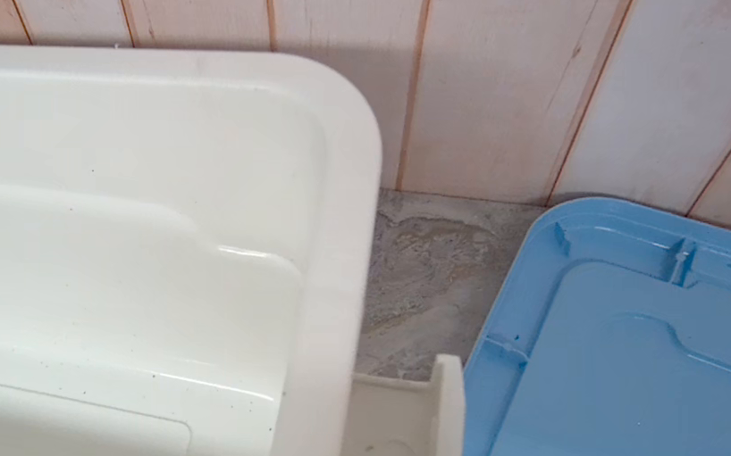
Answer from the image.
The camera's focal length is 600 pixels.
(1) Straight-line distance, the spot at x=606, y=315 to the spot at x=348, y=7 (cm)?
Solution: 18.2 cm
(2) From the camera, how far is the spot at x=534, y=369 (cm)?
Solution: 30.2 cm
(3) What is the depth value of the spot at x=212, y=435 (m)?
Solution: 0.271 m
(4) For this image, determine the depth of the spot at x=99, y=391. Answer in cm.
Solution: 27.8 cm
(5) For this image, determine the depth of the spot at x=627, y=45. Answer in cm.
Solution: 29.8 cm
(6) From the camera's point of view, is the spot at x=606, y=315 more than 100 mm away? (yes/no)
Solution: yes
